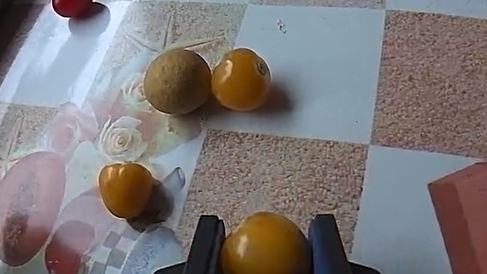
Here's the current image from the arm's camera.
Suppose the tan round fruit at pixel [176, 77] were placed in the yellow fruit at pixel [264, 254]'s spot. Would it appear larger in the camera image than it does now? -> Yes
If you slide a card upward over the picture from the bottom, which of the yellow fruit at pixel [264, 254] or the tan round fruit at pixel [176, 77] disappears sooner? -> The yellow fruit
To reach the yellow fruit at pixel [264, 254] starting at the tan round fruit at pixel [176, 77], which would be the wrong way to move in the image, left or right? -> Left
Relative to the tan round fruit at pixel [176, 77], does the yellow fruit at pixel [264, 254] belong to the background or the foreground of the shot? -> The foreground
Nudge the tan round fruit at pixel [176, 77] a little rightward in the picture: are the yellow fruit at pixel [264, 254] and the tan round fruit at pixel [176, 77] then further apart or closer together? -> Closer together
